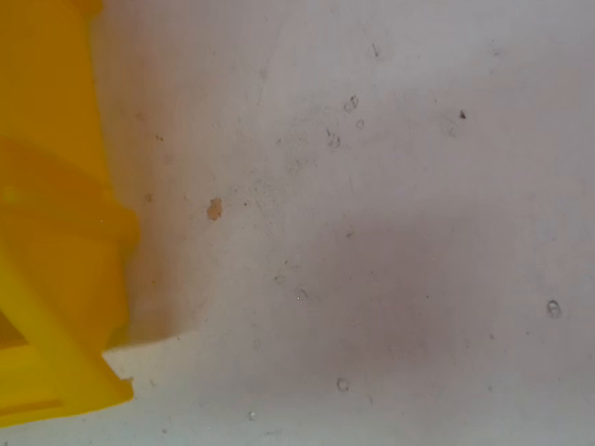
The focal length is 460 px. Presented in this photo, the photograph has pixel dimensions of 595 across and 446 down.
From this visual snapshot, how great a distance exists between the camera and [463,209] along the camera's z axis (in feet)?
0.533

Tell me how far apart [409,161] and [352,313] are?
0.057 m

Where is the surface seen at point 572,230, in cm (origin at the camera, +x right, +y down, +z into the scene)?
(9.8, 0.3, 15.5)

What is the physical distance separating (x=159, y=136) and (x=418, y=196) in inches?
4.02

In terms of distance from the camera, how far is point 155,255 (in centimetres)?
17.8

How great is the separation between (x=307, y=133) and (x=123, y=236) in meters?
0.076

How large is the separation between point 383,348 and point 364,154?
0.221 ft

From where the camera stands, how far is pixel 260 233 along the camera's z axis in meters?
0.173

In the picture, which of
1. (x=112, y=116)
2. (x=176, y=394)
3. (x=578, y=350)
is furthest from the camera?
(x=112, y=116)

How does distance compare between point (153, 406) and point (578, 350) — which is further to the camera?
point (153, 406)

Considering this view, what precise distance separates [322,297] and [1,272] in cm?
9.5

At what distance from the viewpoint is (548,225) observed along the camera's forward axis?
0.156 metres

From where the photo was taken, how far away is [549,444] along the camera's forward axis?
14.4 centimetres

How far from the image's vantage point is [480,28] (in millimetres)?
173

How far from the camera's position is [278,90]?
0.597 feet

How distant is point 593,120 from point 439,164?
0.189 ft

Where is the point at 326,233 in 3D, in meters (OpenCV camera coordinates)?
(0.011, 0.004, 0.169)

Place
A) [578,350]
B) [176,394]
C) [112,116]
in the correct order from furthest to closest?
[112,116] > [176,394] > [578,350]

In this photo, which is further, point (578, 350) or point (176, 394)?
point (176, 394)

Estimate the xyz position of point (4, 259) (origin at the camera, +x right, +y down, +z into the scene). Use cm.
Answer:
(-6.7, 0.8, 11.2)

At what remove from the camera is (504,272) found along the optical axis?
156 millimetres

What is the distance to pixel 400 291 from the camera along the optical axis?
161 millimetres
